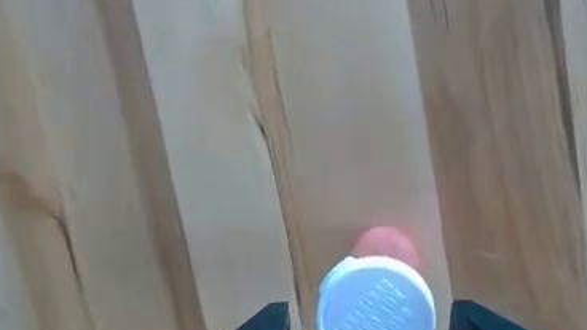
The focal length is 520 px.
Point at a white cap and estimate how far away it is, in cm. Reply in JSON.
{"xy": [377, 310], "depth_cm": 11.3}
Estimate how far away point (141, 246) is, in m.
0.191
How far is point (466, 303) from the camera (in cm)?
10.5
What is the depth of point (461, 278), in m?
0.179
